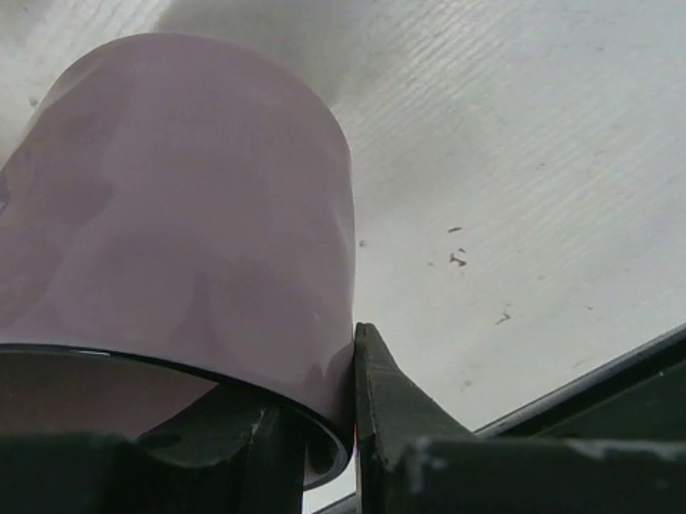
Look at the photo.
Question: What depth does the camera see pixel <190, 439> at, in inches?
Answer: 2.9 in.

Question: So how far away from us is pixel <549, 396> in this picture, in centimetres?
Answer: 29.9 cm.

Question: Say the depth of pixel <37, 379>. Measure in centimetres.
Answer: 13.4 cm.

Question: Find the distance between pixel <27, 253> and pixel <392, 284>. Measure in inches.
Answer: 6.9 in.

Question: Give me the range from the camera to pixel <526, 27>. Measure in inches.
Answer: 7.4 in.

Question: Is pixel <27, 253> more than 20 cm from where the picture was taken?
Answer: No.

